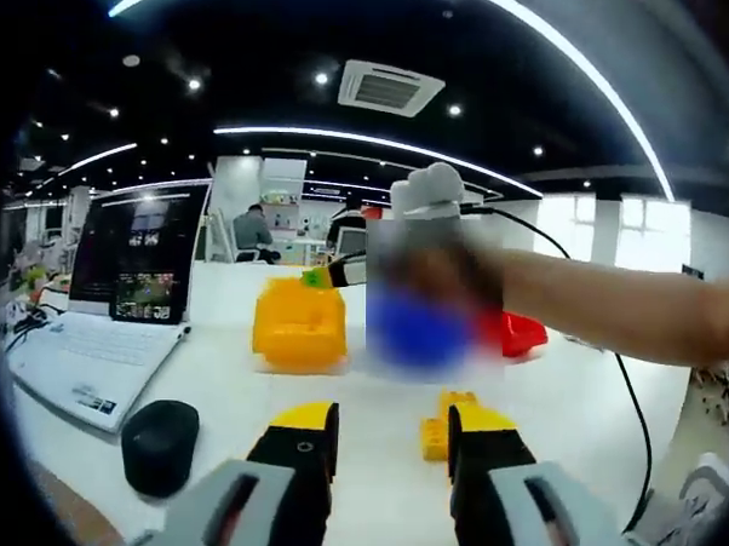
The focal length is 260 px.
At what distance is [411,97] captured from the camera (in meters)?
2.187

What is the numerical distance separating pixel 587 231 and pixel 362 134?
4.559m

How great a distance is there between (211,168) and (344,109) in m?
3.269

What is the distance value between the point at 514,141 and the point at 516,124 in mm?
544

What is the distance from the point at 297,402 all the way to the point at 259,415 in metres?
0.044

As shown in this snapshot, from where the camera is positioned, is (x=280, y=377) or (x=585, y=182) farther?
(x=585, y=182)

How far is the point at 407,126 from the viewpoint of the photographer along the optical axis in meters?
3.368

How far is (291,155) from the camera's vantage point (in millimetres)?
4692

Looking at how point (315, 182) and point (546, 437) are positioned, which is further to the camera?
point (315, 182)

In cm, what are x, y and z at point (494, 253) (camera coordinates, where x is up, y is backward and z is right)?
(1.9, -20.7, 11.5)

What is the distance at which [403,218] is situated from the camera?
0.790ft

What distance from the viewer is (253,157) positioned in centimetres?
458.6

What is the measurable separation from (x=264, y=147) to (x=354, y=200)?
3.025 meters

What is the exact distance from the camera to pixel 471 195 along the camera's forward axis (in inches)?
220.80

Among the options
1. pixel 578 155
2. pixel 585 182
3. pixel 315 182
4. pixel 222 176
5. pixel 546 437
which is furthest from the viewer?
pixel 315 182

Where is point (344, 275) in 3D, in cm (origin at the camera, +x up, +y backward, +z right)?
(-0.3, -27.7, -2.2)

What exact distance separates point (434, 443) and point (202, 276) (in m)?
0.837

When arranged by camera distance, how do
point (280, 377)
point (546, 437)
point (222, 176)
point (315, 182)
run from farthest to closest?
point (315, 182) > point (222, 176) > point (280, 377) > point (546, 437)

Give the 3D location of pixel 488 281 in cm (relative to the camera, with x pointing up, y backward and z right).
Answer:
(-0.6, -20.9, 11.0)

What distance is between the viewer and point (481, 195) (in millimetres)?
5659

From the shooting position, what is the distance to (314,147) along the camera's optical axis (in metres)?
4.546

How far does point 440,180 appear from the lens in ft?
0.719

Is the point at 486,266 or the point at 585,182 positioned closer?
the point at 486,266
